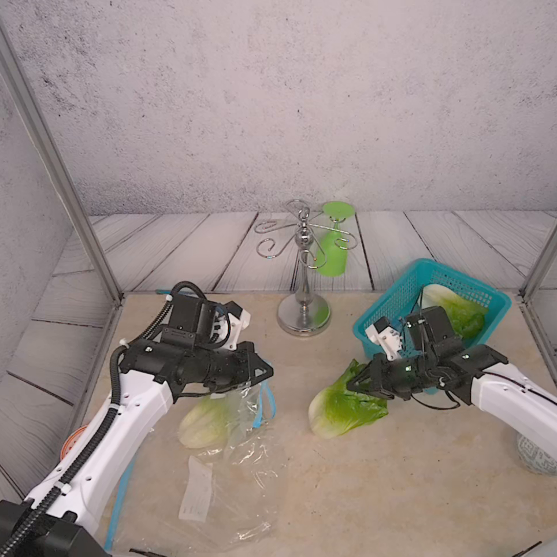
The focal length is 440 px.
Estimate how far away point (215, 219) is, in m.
1.095
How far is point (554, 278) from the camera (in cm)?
116.4
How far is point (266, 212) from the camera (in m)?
1.082
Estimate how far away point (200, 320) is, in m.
0.624
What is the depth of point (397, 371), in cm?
74.2
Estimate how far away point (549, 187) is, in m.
1.031
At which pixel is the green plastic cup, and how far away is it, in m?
(331, 251), 1.083 m
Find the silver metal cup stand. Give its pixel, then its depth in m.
(308, 243), 0.976 m
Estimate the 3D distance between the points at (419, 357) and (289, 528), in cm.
41.7
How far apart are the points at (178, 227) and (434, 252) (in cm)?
67.9
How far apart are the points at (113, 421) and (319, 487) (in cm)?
52.1
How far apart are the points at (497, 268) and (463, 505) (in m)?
0.668
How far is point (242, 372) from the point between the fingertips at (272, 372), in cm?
10.4
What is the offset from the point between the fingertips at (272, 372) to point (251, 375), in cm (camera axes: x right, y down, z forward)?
-2.5, -0.8, -10.7
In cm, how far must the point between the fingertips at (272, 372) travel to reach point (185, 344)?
21.2
